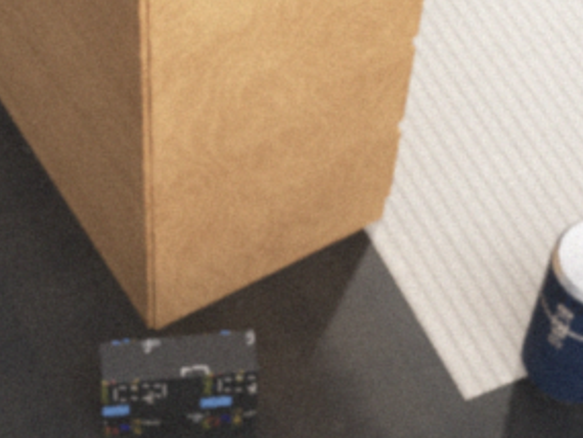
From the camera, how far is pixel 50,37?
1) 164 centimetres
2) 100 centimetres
2) 100 centimetres
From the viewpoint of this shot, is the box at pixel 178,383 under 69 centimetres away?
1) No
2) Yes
1) No
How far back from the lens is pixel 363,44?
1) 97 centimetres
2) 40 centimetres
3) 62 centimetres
1) 97 centimetres
